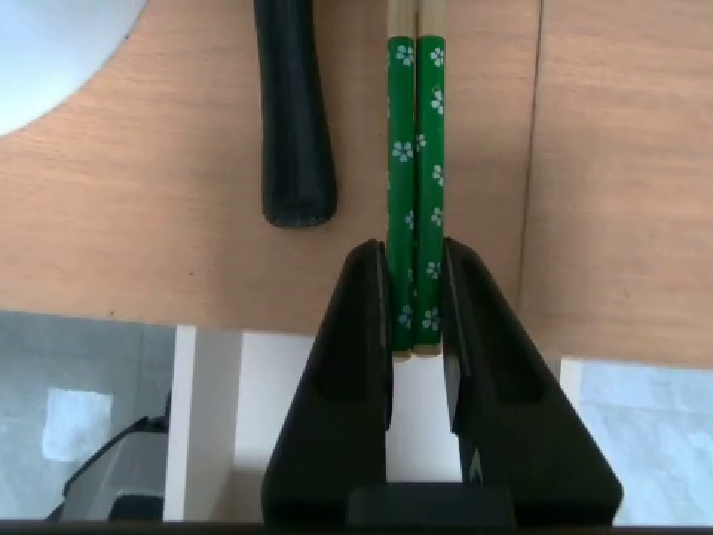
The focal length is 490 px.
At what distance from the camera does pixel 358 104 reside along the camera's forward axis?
16.1cm

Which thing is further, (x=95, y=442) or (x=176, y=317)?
(x=95, y=442)

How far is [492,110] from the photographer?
0.525 feet

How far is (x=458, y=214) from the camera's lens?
16.0 cm

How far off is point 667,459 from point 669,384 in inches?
5.82

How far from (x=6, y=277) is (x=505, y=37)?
0.615ft

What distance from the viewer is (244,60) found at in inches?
6.43

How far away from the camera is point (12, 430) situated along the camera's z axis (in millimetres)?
1013

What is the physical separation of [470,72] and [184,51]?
9.5 cm

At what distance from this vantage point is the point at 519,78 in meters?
0.160

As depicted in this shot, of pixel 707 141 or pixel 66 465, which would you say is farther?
pixel 66 465

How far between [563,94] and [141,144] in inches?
5.58

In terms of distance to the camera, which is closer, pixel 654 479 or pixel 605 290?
pixel 605 290

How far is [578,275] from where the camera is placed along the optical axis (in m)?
0.156

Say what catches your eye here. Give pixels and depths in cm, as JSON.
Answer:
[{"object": "chopsticks", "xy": [418, 133], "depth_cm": 13.5}]

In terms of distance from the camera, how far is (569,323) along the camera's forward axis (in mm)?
156

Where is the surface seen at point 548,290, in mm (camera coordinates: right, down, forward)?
(63, 8, 157)

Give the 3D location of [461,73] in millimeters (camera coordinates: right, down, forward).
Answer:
(35, -65, 161)
